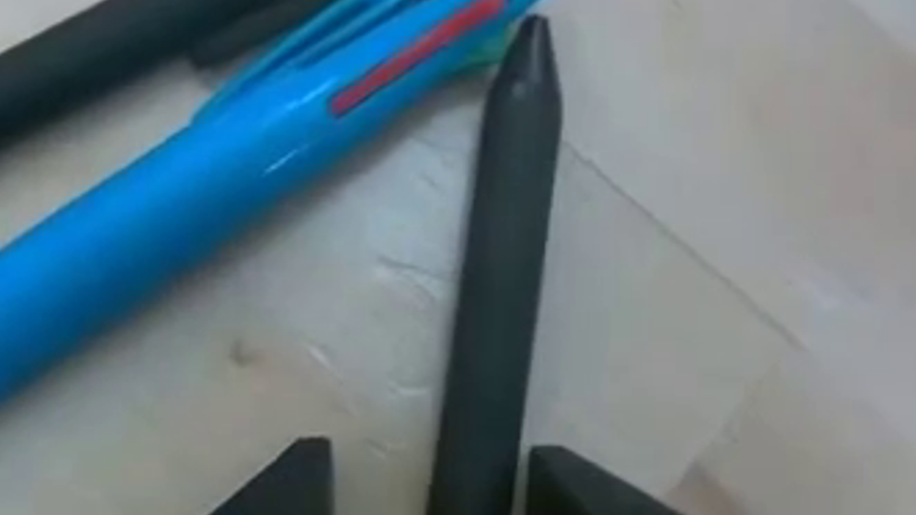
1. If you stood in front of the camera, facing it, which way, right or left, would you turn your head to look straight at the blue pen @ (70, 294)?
Right.
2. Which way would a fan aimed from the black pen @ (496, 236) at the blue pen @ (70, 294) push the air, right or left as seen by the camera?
Left.
